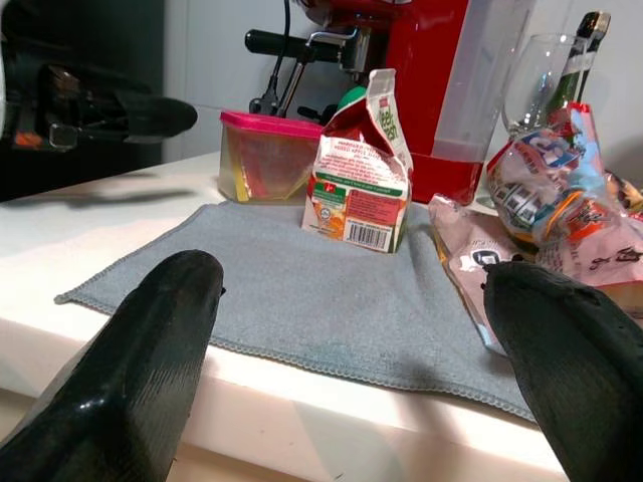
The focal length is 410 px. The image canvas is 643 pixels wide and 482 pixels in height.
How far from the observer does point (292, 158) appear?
13.01 inches

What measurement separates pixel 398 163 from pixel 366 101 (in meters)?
0.043

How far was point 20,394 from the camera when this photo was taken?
0.158 meters

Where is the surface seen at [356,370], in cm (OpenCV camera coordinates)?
(1.2, 4.8, 14.7)

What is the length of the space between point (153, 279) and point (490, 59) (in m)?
0.438

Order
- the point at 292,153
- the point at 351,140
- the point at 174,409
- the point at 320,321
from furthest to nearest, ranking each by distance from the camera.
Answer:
the point at 292,153 > the point at 351,140 > the point at 320,321 > the point at 174,409

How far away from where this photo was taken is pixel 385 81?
263mm

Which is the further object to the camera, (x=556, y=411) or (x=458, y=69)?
(x=458, y=69)

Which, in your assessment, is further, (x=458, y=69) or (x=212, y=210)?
(x=458, y=69)

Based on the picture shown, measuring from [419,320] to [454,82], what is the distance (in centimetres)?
32.1

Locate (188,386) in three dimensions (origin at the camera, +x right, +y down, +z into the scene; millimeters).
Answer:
(-26, 30, 81)

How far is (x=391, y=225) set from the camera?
263mm

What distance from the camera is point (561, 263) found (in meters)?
0.163

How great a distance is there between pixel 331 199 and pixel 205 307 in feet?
0.617

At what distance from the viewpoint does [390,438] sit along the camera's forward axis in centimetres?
13.3

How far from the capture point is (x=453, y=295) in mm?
209

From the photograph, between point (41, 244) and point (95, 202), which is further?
point (95, 202)

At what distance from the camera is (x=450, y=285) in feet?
0.714

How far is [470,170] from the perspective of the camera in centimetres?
45.8

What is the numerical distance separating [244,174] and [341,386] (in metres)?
0.215

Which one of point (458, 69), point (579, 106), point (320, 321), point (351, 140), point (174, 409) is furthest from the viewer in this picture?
point (458, 69)

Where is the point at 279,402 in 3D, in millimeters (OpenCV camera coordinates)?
(-14, 56, 136)
